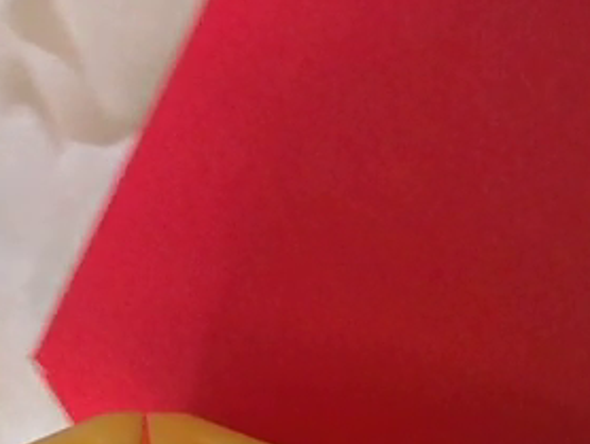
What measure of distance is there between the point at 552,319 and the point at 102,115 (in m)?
0.056

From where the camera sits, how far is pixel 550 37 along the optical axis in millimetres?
75

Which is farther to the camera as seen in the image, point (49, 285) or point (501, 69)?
point (49, 285)

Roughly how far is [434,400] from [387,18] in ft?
0.126

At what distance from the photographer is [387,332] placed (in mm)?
90

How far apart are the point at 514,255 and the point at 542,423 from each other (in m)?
0.016

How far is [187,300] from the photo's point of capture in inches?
4.03

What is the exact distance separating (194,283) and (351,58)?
34mm

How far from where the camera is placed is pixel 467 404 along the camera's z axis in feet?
0.288

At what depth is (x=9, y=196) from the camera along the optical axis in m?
0.115

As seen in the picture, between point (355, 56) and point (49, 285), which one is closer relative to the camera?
point (355, 56)

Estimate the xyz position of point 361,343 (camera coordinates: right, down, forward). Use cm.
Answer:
(0.7, 1.2, 9.2)

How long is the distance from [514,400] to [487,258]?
1.4cm

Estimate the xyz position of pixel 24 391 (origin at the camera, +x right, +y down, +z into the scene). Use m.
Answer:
(-0.041, 0.026, 0.123)

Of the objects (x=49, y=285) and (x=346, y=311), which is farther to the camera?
(x=49, y=285)

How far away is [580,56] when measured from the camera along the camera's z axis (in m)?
0.074

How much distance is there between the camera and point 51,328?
117mm

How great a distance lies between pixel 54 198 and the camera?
11.1 centimetres

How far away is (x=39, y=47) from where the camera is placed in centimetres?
10.5

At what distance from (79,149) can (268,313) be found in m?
0.033

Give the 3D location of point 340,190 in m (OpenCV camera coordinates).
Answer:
(0.004, -0.003, 0.088)
